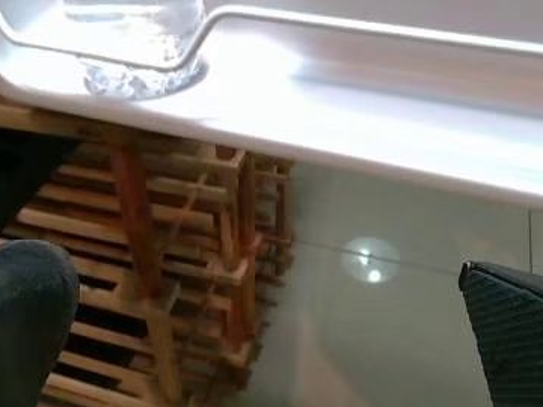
Operator: Say the depth of the spot at pixel (x=175, y=6). [millimetres]
Robot: The camera is 281 mm from the spot at pixel (x=175, y=6).
Operator: So how far away from us is the spot at pixel (x=287, y=139) in this picture, in millimetres?
Robot: It's roughly 261 mm from the lens.
Operator: closer one? the spot at pixel (x=314, y=153) / the spot at pixel (x=141, y=376)
Robot: The spot at pixel (x=314, y=153) sits closer.
Operator: Looking at this photo, what's the depth of the spot at pixel (x=282, y=247), in millimetres?
Robot: It's 1085 mm away.
Operator: What distance separates the spot at pixel (x=141, y=376) from the spot at pixel (x=334, y=397), in millimetres?
Robot: 320 mm or so.
